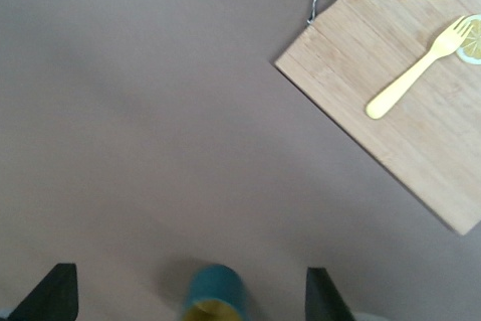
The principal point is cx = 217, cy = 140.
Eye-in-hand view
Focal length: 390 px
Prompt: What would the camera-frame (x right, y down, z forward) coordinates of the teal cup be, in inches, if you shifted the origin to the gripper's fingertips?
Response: (-0.1, 6.8, 14.5)

